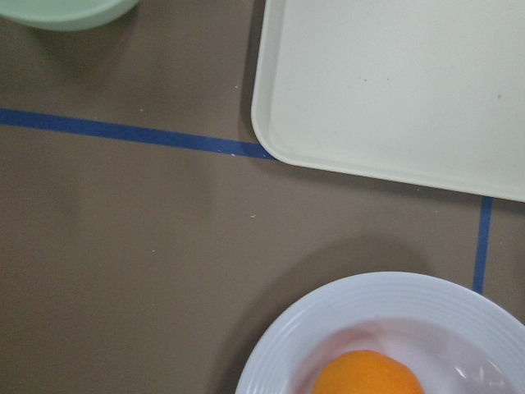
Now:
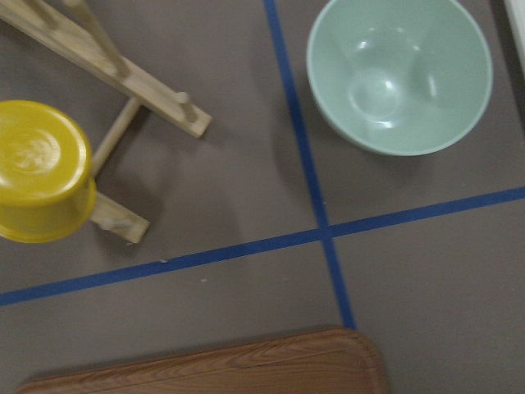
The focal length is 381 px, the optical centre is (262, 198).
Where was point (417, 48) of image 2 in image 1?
out of view
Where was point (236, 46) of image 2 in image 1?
out of view
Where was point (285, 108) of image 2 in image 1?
out of view
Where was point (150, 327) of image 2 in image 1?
out of view
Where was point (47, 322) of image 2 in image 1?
out of view
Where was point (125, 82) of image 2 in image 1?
out of view
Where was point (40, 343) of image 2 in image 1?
out of view
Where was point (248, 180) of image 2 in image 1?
out of view
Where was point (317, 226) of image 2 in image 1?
out of view
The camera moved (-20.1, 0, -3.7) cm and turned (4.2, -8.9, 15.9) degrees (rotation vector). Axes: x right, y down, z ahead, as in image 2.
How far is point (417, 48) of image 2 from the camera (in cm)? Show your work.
In image 1: out of view, so can't triangulate
Depth ≈ 30.2 cm
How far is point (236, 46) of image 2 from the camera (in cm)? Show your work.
In image 1: out of view, so can't triangulate
Depth ≈ 32.7 cm
